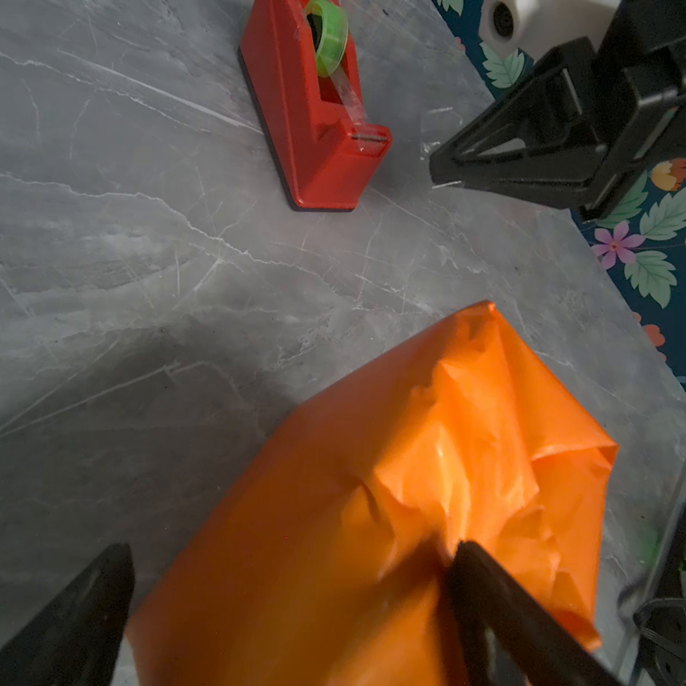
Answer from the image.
jaw tips to the red tape dispenser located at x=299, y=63 forward along the gripper's pointing direction - 0.235 metres
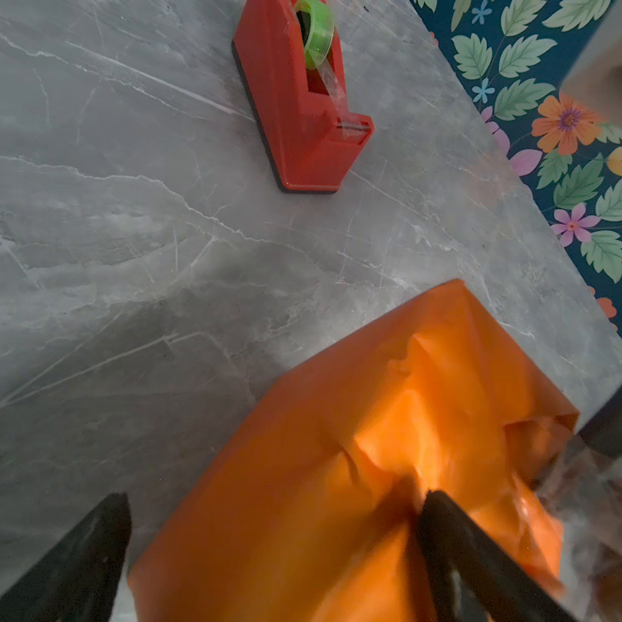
jaw tips to the red tape dispenser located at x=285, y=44 forward along the gripper's pointing direction - 0.231 metres
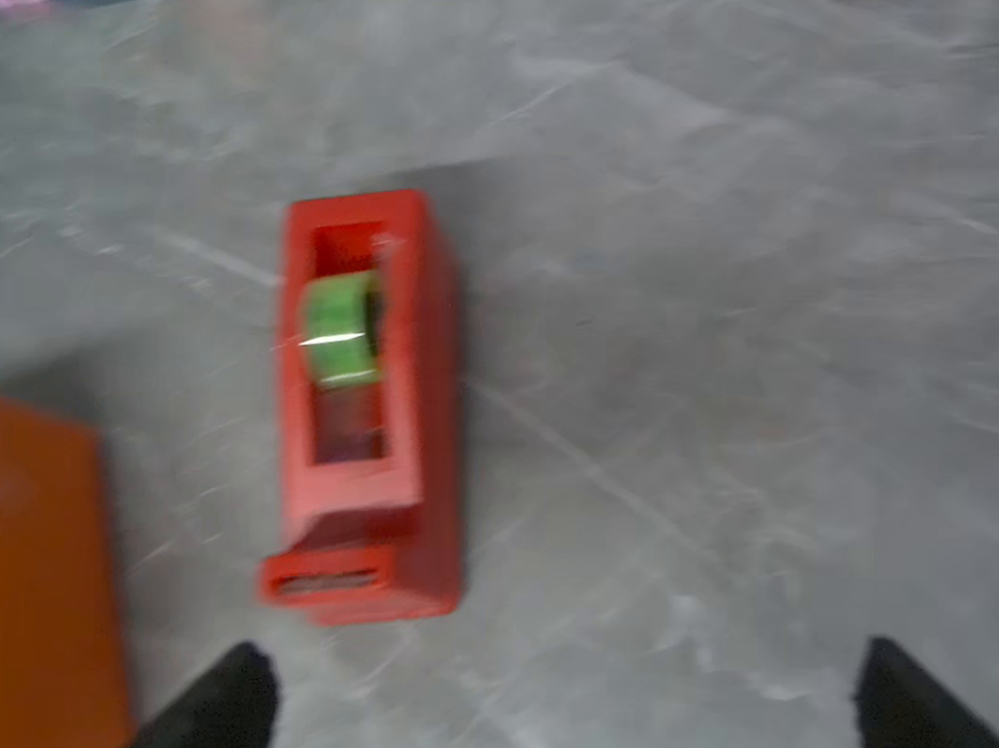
jaw tips to the red tape dispenser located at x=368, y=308 forward along the gripper's pointing direction - 0.152 metres
